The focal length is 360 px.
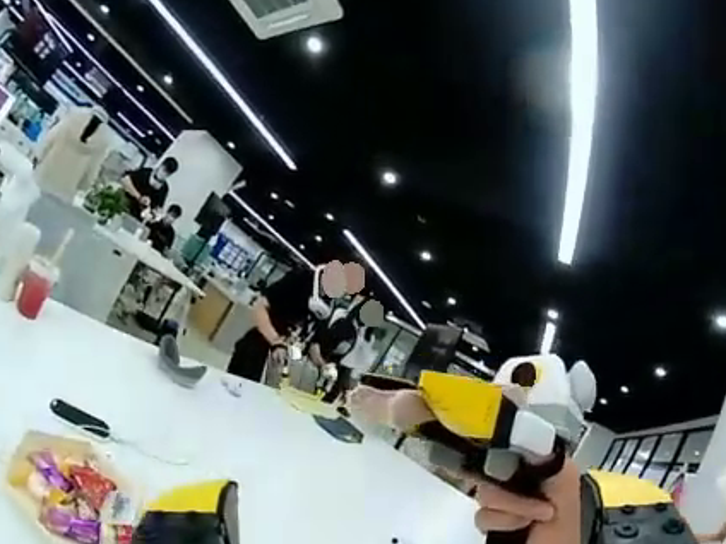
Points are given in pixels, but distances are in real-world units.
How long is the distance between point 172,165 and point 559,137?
12.417 ft

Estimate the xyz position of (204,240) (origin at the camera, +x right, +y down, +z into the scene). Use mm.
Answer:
(-1792, -389, 3815)

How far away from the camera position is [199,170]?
519.9cm

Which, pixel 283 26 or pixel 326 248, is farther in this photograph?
pixel 326 248

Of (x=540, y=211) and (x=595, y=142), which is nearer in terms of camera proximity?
(x=595, y=142)

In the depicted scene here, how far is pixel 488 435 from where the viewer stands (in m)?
0.158

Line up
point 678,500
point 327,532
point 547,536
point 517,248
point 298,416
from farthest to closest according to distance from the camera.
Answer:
point 517,248 > point 678,500 > point 298,416 > point 327,532 > point 547,536

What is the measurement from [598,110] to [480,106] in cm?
110.7

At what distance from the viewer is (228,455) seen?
70.3 cm

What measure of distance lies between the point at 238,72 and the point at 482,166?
2.739m

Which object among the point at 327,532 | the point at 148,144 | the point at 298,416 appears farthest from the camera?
the point at 148,144

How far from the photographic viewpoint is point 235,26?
2794 mm

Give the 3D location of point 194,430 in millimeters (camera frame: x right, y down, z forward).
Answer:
(-402, 351, 717)

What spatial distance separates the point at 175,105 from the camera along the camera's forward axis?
16.249 feet

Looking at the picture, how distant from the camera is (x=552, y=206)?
276.3 cm

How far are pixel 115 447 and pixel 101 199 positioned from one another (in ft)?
9.118

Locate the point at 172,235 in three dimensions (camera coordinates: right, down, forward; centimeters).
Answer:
(-238.2, -50.7, 405.7)

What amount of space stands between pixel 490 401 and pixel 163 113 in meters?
7.069

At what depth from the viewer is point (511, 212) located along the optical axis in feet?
10.468

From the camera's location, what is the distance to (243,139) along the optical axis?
5182 mm

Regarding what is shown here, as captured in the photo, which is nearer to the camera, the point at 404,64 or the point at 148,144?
the point at 404,64

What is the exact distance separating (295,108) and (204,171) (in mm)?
2374

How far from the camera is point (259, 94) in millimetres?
3703
